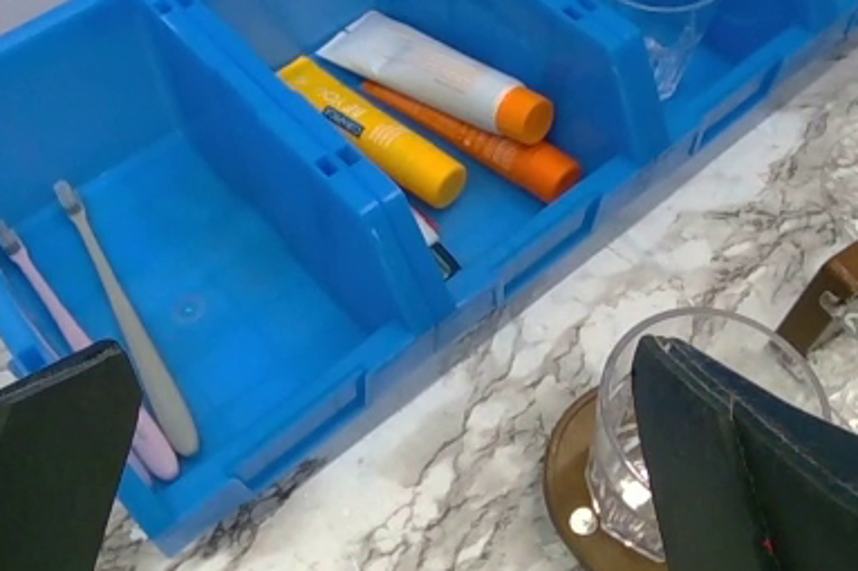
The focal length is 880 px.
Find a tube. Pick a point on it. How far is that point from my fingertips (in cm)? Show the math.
Where the fingertips would meet: at (382, 358), depth ≈ 14.9 cm
Tube: at (379, 48), depth ≈ 54.1 cm
Forward = object depth − fingertip depth = 54.1 − 14.9 = 39.2 cm
Right of the fingertips ≈ -2.1 cm
Down from the fingertips ≈ -14.2 cm
Total distance = √(forward² + right² + down²) = √(39.2² + (-2.1)² + (-14.2)²) = 41.7 cm
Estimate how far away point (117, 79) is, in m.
0.475
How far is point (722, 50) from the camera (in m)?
0.567
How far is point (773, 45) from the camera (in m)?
0.504
